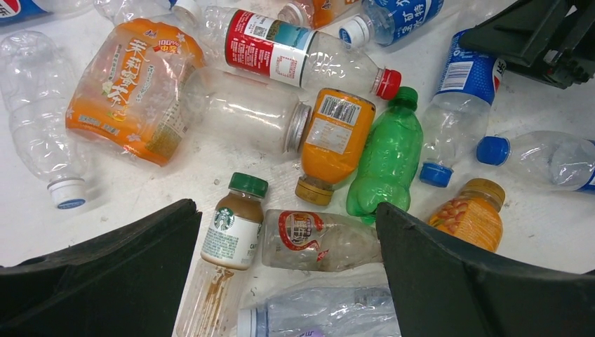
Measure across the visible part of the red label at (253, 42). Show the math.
Physical span ≈ 5.2 cm
Edges: (226, 36), (273, 47)
Apparent span = √((273 - 226)² + (47 - 36)²) = 48 px
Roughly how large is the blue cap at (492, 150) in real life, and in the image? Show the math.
Physical span ≈ 3.0 cm
Edges: (490, 164), (495, 137)
Apparent span = √((495 - 490)² + (164 - 137)²) = 27 px
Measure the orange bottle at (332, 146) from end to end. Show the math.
Physical span ≈ 11.4 cm
Edges: (313, 203), (350, 94)
Apparent span = √((350 - 313)² + (203 - 94)²) = 115 px
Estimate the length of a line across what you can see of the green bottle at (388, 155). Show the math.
Physical span ≈ 5.6 cm
Edges: (364, 147), (417, 165)
Apparent span = √((417 - 364)² + (165 - 147)²) = 56 px
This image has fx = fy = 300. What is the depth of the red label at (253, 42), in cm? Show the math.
Distance from the camera = focal length × physical span / apparent span = 300 × 5.2 / 48 = 32.5 cm
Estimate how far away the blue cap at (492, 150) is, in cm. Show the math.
Distance from the camera = focal length × physical span / apparent span = 300 × 3.0 / 27 = 33.3 cm
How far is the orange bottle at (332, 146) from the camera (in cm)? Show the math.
Distance from the camera = focal length × physical span / apparent span = 300 × 11.4 / 115 = 29.7 cm
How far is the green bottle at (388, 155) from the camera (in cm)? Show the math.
Distance from the camera = focal length × physical span / apparent span = 300 × 5.6 / 56 = 30.0 cm
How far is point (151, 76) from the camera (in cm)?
30.8
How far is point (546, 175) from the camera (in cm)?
31.7
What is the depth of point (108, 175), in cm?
35.6
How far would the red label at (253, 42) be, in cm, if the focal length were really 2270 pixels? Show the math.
Distance from the camera = focal length × physical span / apparent span = 2270 × 5.2 / 48 = 245.9 cm
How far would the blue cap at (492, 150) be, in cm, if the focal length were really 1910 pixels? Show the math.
Distance from the camera = focal length × physical span / apparent span = 1910 × 3.0 / 27 = 212.2 cm
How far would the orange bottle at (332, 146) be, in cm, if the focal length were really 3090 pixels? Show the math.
Distance from the camera = focal length × physical span / apparent span = 3090 × 11.4 / 115 = 306.3 cm
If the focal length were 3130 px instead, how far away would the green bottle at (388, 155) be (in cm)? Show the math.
Distance from the camera = focal length × physical span / apparent span = 3130 × 5.6 / 56 = 313.0 cm
